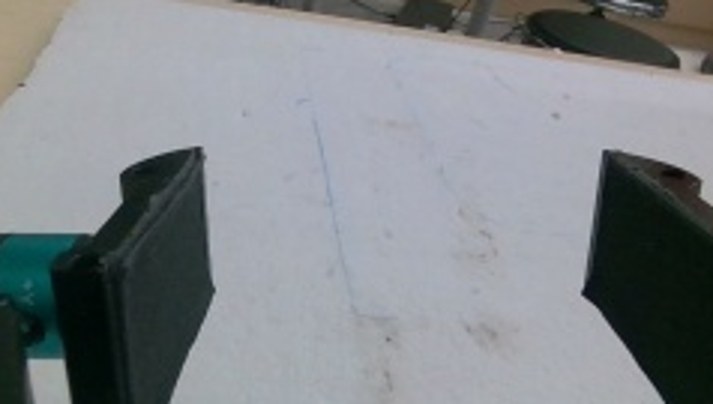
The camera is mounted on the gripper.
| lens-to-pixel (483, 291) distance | 23.9 cm |
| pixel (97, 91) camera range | 29.8 cm |
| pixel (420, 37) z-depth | 44.7 cm |
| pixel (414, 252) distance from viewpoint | 24.9 cm |
